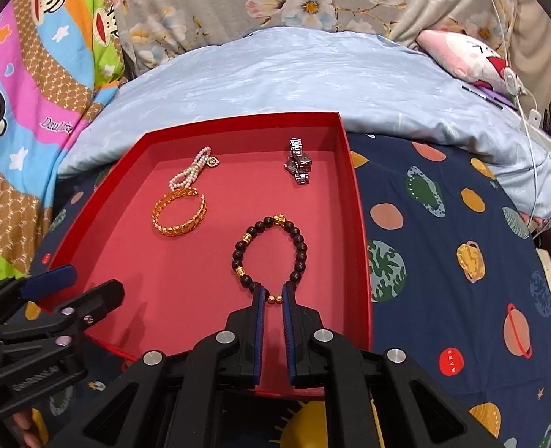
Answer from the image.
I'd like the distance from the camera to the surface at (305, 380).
64 millimetres
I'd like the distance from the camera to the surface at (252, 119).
238 millimetres
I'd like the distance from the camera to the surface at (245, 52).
643 millimetres
